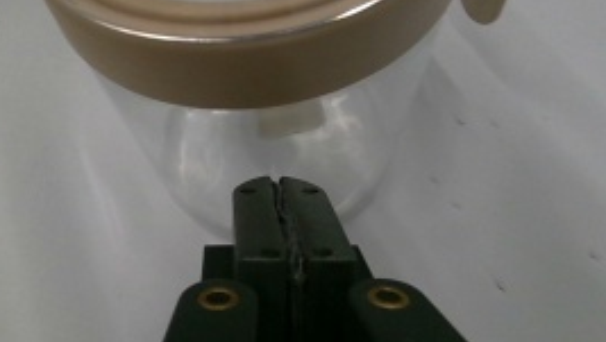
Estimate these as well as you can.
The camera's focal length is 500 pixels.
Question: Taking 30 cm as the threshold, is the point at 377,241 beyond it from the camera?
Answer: Nope

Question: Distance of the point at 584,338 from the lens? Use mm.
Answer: 139 mm

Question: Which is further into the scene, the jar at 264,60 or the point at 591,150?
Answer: The point at 591,150

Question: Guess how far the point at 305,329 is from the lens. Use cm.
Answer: 7.6 cm

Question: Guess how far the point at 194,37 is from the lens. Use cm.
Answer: 6.6 cm

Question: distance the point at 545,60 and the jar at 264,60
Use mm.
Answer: 138 mm

